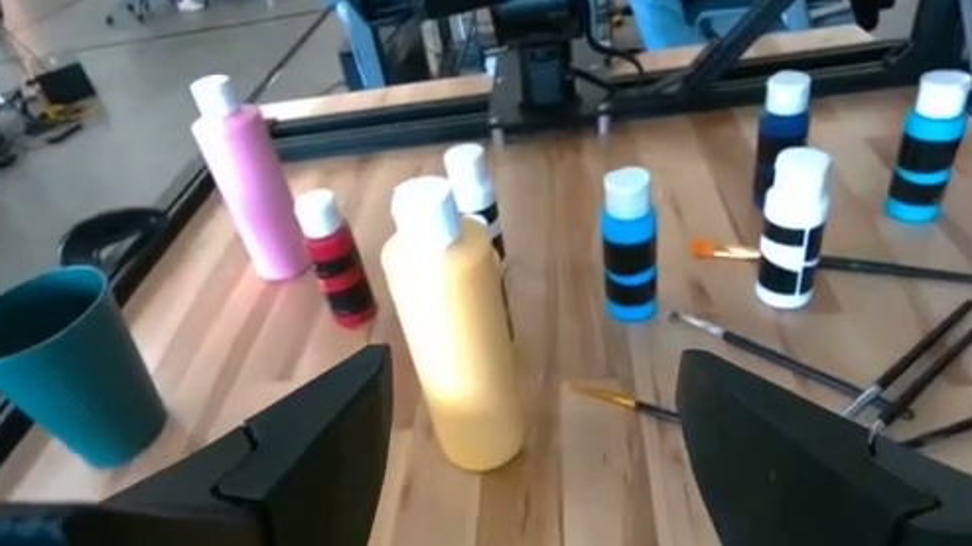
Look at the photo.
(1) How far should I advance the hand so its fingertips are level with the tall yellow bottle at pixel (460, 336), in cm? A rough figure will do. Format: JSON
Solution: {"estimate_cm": 17}
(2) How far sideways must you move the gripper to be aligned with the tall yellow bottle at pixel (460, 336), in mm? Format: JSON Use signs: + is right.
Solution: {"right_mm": -20}
